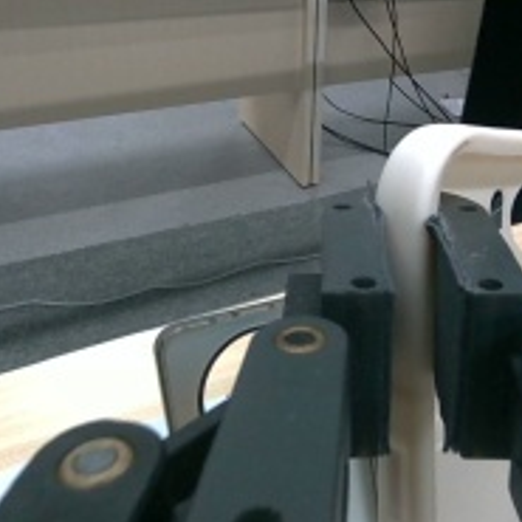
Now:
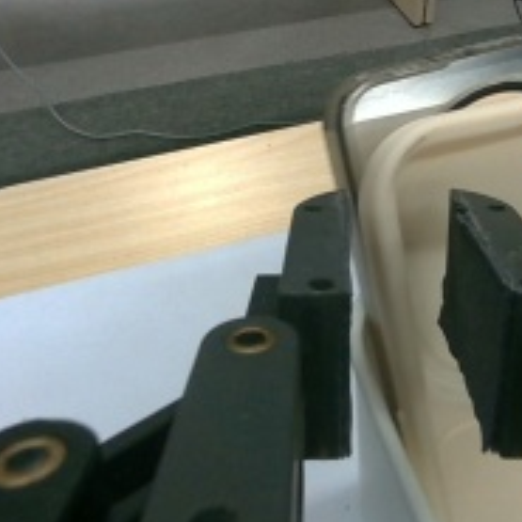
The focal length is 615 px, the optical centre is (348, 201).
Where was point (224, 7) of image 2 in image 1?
[123, 174]
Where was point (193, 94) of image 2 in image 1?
[90, 261]
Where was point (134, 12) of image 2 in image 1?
[33, 182]
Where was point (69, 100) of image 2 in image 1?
out of view
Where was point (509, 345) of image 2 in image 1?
on the gripper
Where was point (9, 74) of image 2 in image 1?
out of view
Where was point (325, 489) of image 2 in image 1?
out of view
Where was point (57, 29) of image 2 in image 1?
out of view
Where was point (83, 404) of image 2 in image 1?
out of view
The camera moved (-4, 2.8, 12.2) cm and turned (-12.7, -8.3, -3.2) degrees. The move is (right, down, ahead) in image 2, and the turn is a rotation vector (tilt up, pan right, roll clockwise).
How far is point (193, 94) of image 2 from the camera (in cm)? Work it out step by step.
In image 1: (90, 261)
Lens distortion: small
Without the rotation = (90, 261) rotated by (12.7, 8.3, 3.2) degrees = (190, 113)
Disparity in y = 113 - 94 = 19 px
Pixels from centre = 113 - 201 = -88 px
Depth = (focal length · move down - pixels from centre · move ahead) / disparity = (615 · 2.8 - (-88) · 12.2) / 19 = (1722 - (-1073.6)) / 19 = 2795.6 / 19 = 147.1 cm
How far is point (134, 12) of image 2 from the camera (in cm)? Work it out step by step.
In image 1: (33, 182)
Lens distortion: small
Without the rotation = (33, 182) rotated by (12.7, 8.3, 3.2) degrees = (135, 33)
Disparity in y = 33 - 12 = 21 px
Pixels from centre = 33 - 201 = -168 px
Depth = (focal length · move down - pixels from centre · move ahead) / disparity = (615 · 2.8 - (-168) · 12.2) / 21 = (1722 - (-2049.6)) / 21 = 3771.6 / 21 = 179.6 cm
